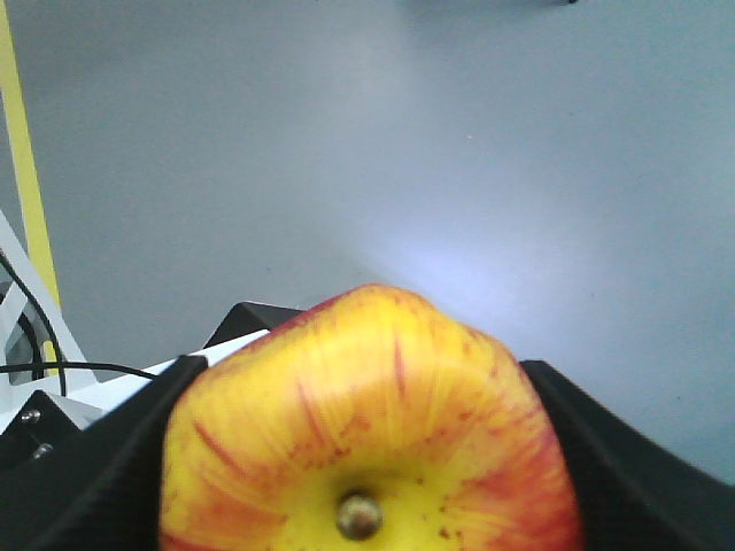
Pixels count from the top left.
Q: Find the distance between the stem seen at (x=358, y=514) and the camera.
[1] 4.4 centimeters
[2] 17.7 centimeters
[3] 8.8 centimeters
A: 3
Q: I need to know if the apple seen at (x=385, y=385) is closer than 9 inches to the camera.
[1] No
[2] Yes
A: 2
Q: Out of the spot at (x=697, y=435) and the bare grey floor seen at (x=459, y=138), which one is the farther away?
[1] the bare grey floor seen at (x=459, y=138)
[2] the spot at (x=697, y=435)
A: 1
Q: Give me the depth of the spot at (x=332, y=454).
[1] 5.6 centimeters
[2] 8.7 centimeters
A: 2
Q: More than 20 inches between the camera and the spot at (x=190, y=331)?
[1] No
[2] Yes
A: 2
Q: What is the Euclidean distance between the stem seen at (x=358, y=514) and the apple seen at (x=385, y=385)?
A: 2.0 centimeters
